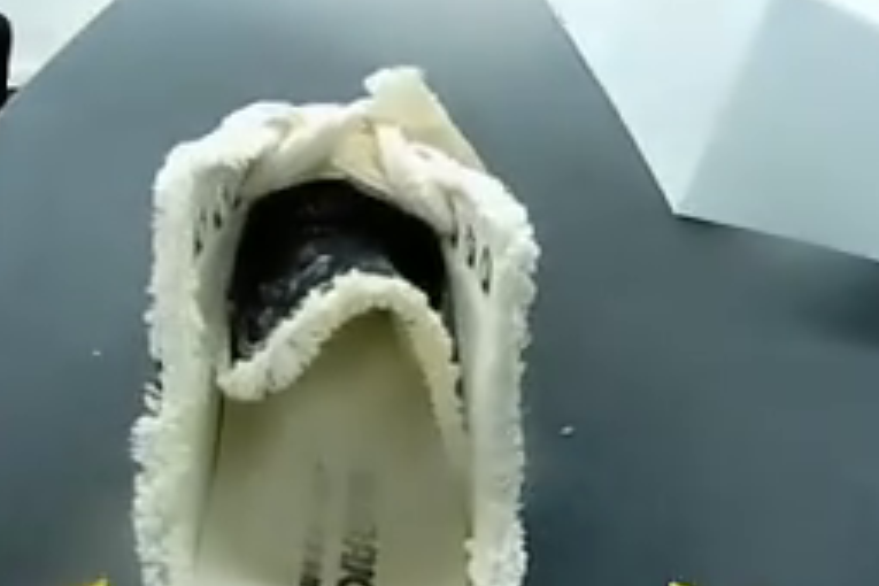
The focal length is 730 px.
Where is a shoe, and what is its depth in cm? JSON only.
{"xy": [329, 442], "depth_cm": 19.6}
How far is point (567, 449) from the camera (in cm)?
24.1
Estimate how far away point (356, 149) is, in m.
0.208
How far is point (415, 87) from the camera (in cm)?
20.9
